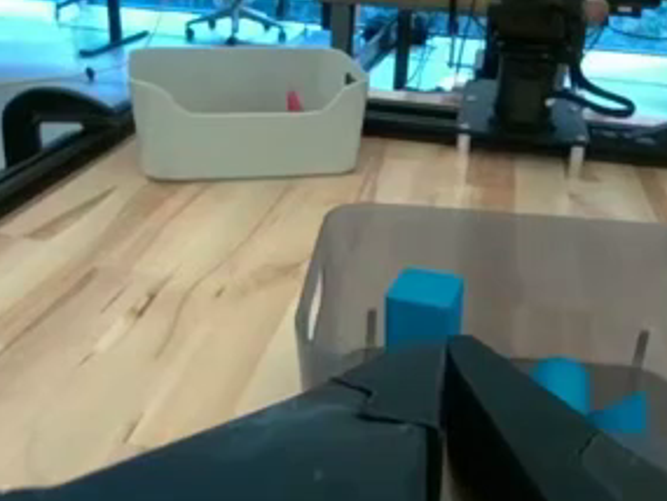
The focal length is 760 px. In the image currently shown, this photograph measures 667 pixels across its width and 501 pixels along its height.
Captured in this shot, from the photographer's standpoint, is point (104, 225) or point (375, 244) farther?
point (104, 225)

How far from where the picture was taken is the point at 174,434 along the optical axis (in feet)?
1.14

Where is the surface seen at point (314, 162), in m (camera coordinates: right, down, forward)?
(-0.015, -0.073, 0.630)

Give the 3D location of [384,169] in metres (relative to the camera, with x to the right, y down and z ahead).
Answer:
(0.045, -0.070, 0.660)

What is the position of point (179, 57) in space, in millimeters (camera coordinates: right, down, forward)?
(-142, -178, 704)

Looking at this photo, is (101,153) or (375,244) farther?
(101,153)

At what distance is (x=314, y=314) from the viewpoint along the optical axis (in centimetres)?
35.0

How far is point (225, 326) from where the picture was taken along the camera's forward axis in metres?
0.43

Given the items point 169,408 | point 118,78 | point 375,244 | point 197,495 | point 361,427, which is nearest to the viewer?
point 197,495

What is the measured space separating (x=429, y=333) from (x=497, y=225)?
0.280 ft

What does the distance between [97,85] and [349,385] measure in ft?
12.80

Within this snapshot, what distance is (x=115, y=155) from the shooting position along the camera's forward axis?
67.0 cm

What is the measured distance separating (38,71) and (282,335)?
3.87m

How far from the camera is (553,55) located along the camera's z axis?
2.266ft

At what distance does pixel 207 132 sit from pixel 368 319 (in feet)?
0.88

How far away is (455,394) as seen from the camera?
0.09m

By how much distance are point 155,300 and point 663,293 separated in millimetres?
283

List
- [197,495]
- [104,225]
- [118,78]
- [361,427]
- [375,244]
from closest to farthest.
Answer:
[197,495], [361,427], [375,244], [104,225], [118,78]

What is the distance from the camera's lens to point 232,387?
38.0cm

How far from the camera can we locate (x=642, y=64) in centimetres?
395.6

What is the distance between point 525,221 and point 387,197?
0.23 m

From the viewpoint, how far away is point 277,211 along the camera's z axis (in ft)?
1.88

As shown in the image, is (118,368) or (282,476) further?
(118,368)
